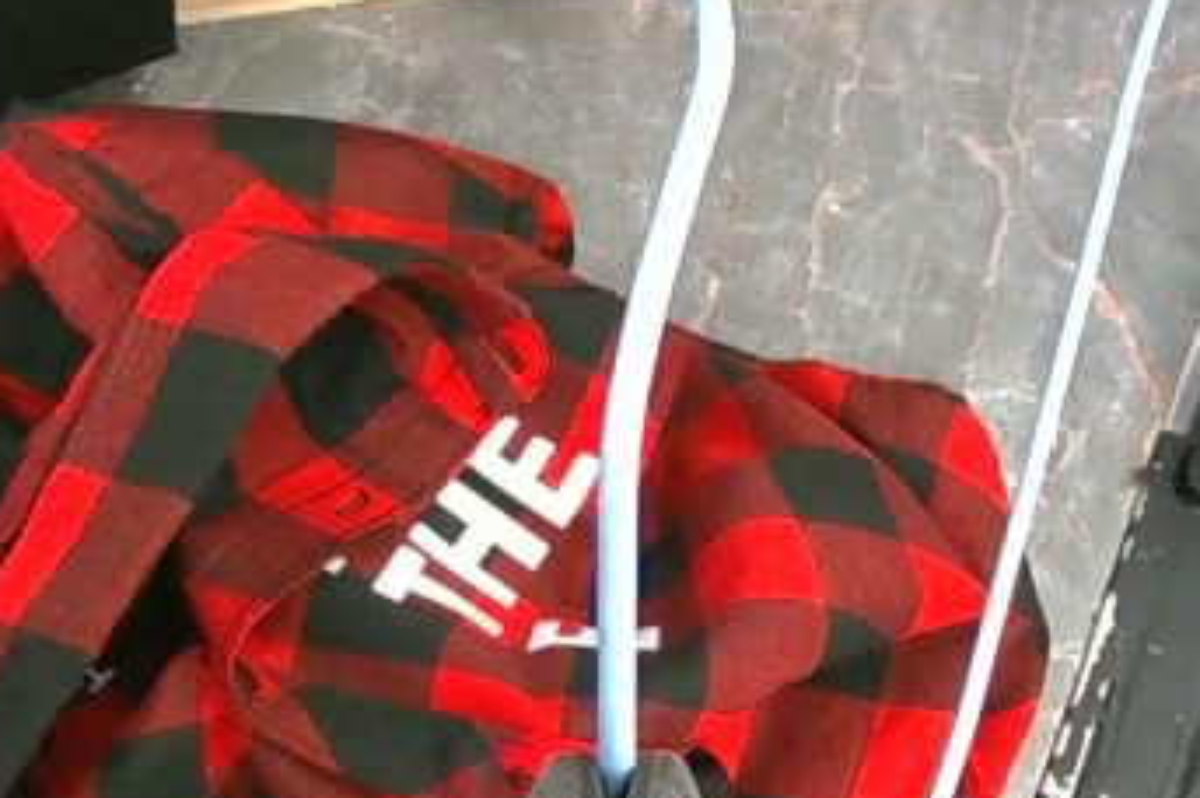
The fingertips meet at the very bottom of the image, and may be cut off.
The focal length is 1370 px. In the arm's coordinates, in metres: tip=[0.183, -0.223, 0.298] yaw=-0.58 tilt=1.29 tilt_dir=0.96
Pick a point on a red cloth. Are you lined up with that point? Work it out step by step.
Red cloth: pixel (239, 379)
Spot straight below the gripper: (615, 772)
Offset right in the picture ≈ -0.071 m
Offset up in the picture ≈ 0.125 m
Picture right, in the arm's axes = (cos(yaw), sin(yaw)) = (cos(-0.58), sin(-0.58)) = (0.836, -0.548)
Picture up, in the arm's axes = (-sin(yaw), cos(yaw)) = (0.548, 0.836)
Move = offset right × picture right + offset up × picture up = -0.071 × (0.836, -0.548) + 0.125 × (0.548, 0.836) = (0.009, 0.143) m
Target = tip + move = (0.183, -0.223) + (0.009, 0.143) = (0.192, -0.080) m
Length of the move = √(0.009² + 0.143²) = 0.143 m
Lined up (within 0.02 m)? 0.143 ≥ 0.02, so no
